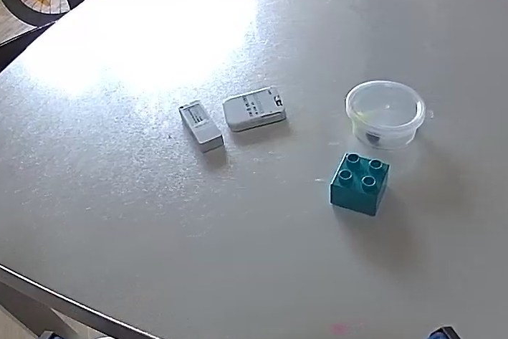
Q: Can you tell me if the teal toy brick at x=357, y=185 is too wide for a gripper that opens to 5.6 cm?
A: Nope.
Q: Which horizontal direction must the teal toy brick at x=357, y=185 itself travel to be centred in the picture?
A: left
